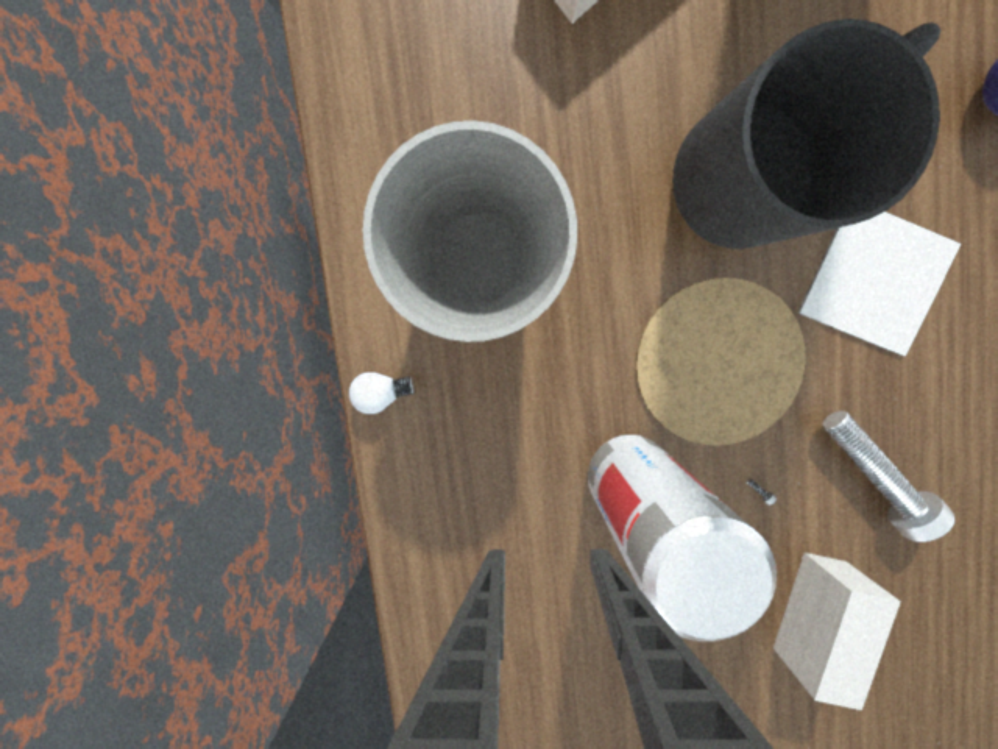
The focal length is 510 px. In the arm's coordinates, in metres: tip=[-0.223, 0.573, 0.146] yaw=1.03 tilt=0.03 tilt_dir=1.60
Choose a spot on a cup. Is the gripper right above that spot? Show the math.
Cup: pixel (470, 231)
Going straight down, the gripper lands at: (520, 422)
Offset right in the picture ≈ -0.029 m
Offset up in the picture ≈ 0.119 m
Picture right, in the arm's axes = (cos(yaw), sin(yaw)) = (cos(1.03), sin(1.03)) = (0.515, 0.857)
Picture up, in the arm's axes = (-sin(yaw), cos(yaw)) = (-0.857, 0.515)
Move = offset right · picture right + offset up · picture up = -0.029 · (0.515, 0.857) + 0.119 · (-0.857, 0.515) = (-0.117, 0.036) m
New position = tip + move = (-0.223, 0.573) + (-0.117, 0.036) = (-0.340, 0.609) m
Length of the move = √((-0.117)² + 0.036²) = 0.122 m
Lined up (within 0.02 m)? 0.122 ≥ 0.02, so no
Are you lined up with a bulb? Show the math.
Bulb: pixel (378, 390)
Going straight down, the gripper lands at: (520, 422)
Offset right in the picture ≈ -0.085 m
Offset up in the picture ≈ 0.026 m
Picture right, in the arm's axes = (cos(yaw), sin(yaw)) = (cos(1.03), sin(1.03)) = (0.515, 0.857)
Picture up, in the arm's axes = (-sin(yaw), cos(yaw)) = (-0.857, 0.515)
Move = offset right · picture right + offset up · picture up = -0.085 · (0.515, 0.857) + 0.026 · (-0.857, 0.515) = (-0.066, -0.059) m
New position = tip + move = (-0.223, 0.573) + (-0.066, -0.059) = (-0.289, 0.514) m
Length of the move = √((-0.066)² + (-0.059)²) = 0.089 m
Lined up (within 0.02 m)? 0.089 ≥ 0.02, so no
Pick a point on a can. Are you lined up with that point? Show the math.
Can: pixel (682, 542)
Going straight down, the gripper lands at: (520, 422)
Offset right in the picture ≈ 0.056 m
Offset up in the picture ≈ -0.017 m
Picture right, in the arm's axes = (cos(yaw), sin(yaw)) = (cos(1.03), sin(1.03)) = (0.515, 0.857)
Picture up, in the arm's axes = (-sin(yaw), cos(yaw)) = (-0.857, 0.515)
Move = offset right · picture right + offset up · picture up = 0.056 · (0.515, 0.857) + (-0.017) · (-0.857, 0.515) = (0.043, 0.039) m
New position = tip + move = (-0.223, 0.573) + (0.043, 0.039) = (-0.180, 0.612) m
Length of the move = √(0.043² + 0.039²) = 0.058 m
Lined up (within 0.02 m)? 0.058 ≥ 0.02, so no
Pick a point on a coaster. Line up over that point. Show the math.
Coaster: pixel (721, 361)
Going straight down, the gripper lands at: (520, 422)
Offset right in the picture ≈ 0.124 m
Offset up in the picture ≈ 0.037 m
Picture right, in the arm's axes = (cos(yaw), sin(yaw)) = (cos(1.03), sin(1.03)) = (0.515, 0.857)
Picture up, in the arm's axes = (-sin(yaw), cos(yaw)) = (-0.857, 0.515)
Move = offset right · picture right + offset up · picture up = 0.124 · (0.515, 0.857) + 0.037 · (-0.857, 0.515) = (0.032, 0.125) m
New position = tip + move = (-0.223, 0.573) + (0.032, 0.125) = (-0.191, 0.698) m
Length of the move = √(0.032² + 0.125²) = 0.129 m
Lined up before moving (within 0.02 m)? 0.129 ≥ 0.02, so no
